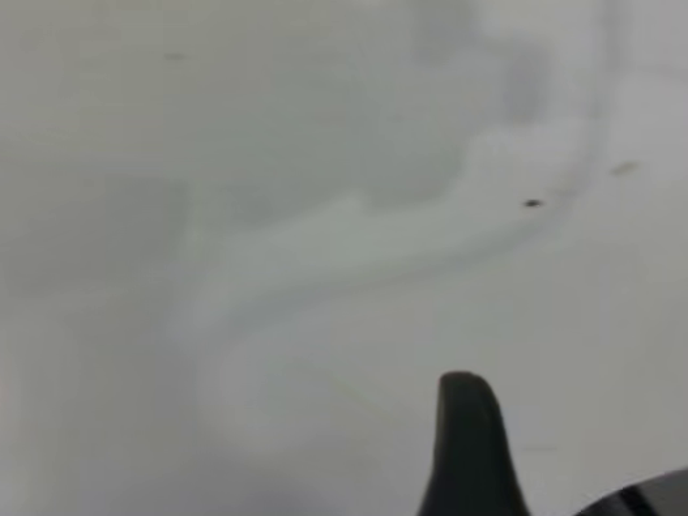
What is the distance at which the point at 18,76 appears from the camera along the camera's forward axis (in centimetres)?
18.1

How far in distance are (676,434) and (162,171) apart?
8.41 inches

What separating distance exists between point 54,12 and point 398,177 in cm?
9.4

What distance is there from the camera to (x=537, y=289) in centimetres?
24.8

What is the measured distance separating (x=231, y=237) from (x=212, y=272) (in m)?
0.012

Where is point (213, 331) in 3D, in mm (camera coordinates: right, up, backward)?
(-37, -21, -228)

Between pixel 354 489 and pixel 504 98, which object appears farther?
pixel 354 489

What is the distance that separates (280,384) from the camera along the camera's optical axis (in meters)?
0.243

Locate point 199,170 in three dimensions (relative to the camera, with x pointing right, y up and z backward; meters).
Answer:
(-0.037, 0.022, -0.202)

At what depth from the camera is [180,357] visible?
0.230 metres

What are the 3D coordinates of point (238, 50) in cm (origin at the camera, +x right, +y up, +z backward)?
(-2.5, 4.9, -18.9)

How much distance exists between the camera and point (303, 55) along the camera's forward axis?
0.634ft

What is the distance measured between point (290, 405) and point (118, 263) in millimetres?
73

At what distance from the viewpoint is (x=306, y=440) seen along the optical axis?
0.258m

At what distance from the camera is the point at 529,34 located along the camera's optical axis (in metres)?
0.204

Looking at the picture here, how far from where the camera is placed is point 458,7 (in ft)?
0.644

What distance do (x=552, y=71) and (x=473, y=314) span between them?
7.7cm

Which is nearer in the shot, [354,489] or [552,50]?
[552,50]

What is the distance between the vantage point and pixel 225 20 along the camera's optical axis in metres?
0.185

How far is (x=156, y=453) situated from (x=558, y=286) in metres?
0.134
